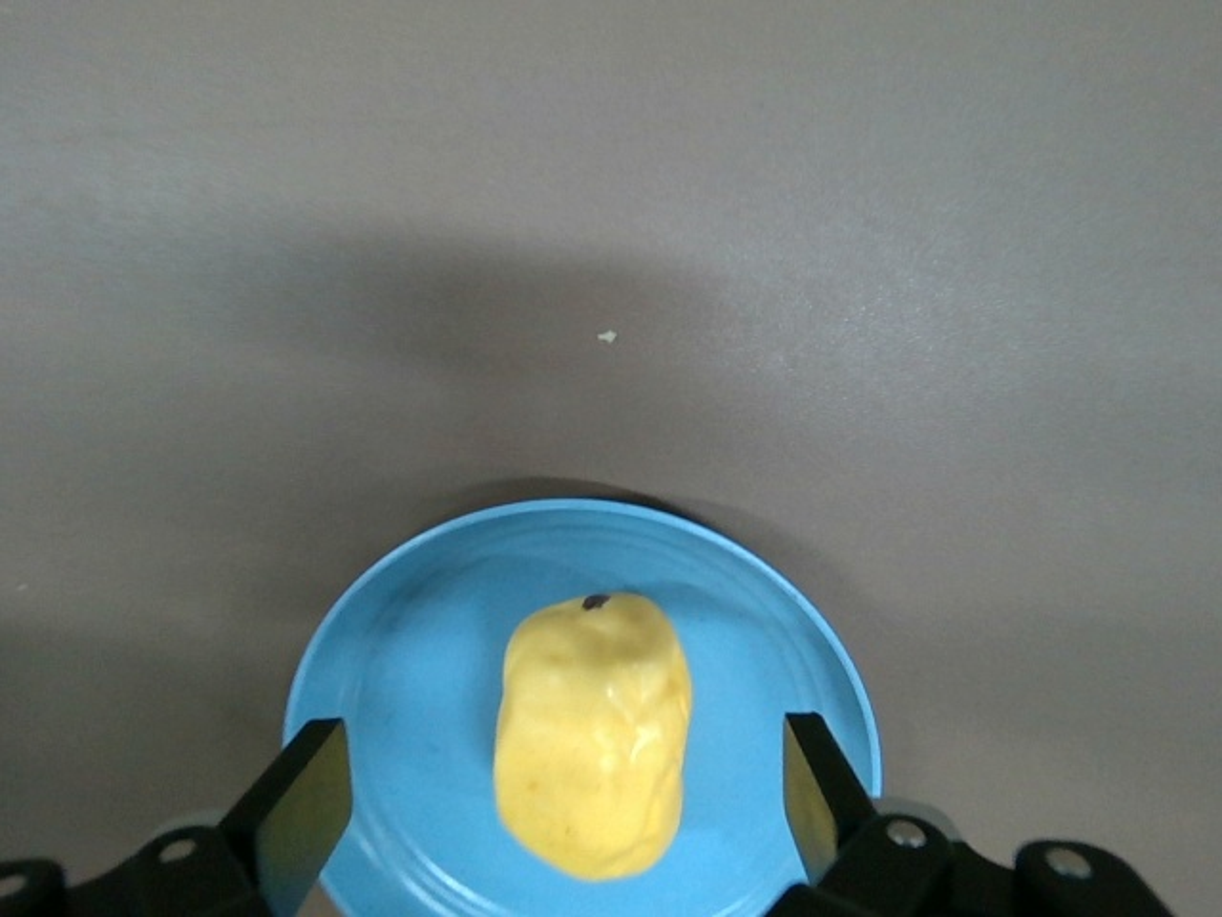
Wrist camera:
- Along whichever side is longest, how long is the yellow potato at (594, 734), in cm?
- Roughly 8.4cm at its longest.
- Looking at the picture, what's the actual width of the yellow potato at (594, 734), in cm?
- Approximately 5.8cm.
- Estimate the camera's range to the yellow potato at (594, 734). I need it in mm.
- 214mm, roughly.
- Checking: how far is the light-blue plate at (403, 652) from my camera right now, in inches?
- That's 10.2in.
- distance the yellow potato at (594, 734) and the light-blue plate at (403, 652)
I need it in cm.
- They're about 8.3cm apart.
